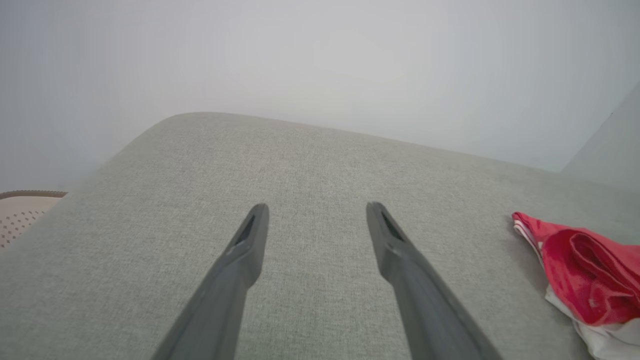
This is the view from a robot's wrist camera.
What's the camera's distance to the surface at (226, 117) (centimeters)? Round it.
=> Its depth is about 46 cm.
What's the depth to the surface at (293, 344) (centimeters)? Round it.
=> Looks like 17 cm.
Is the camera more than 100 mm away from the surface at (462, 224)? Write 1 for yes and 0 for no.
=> 1
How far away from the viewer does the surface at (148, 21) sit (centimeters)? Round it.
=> Roughly 52 cm.
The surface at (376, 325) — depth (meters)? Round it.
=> Around 0.18 m.
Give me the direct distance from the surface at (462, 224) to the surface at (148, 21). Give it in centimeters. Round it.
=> roughly 70 cm
